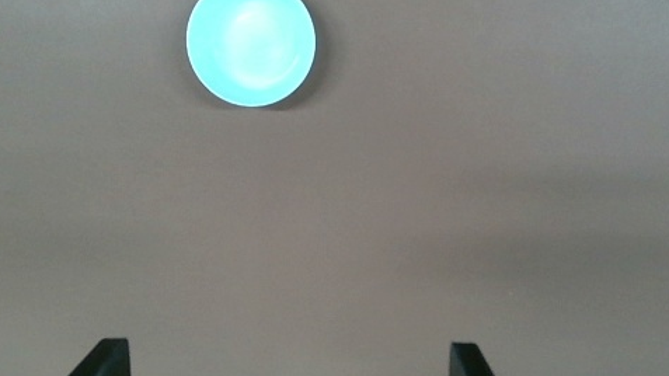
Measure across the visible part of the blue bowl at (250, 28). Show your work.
Actual size ≈ 12.0 cm
Edges: (187, 40), (314, 40)
Apparent size = 314 - 187 = 127 px
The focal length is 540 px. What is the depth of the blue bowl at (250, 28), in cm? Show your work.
Distance = focal length · actual size / apparent size = 540 · 12.0 / 127 = 51.0 cm
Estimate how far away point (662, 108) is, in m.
0.548
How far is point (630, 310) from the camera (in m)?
0.595
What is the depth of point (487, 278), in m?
0.590
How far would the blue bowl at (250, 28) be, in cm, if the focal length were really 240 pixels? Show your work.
Distance = focal length · actual size / apparent size = 240 · 12.0 / 127 = 22.7 cm
